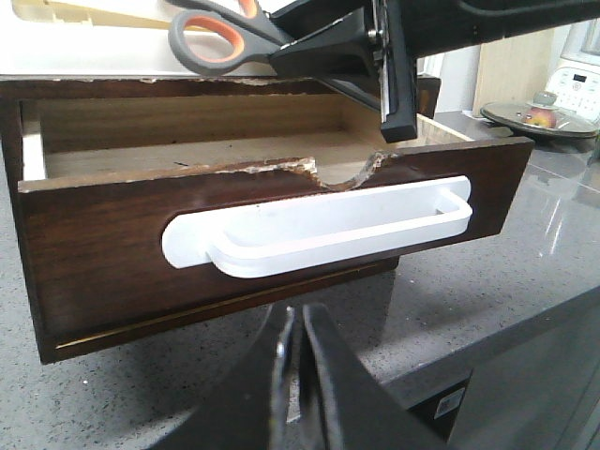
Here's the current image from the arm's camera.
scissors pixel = (211, 32)
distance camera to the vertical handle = vertical handle not found
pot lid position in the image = (539, 116)
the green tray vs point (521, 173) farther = no green tray in this image
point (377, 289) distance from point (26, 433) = 32.2 cm
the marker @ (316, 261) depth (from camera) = marker not visible
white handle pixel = (319, 226)
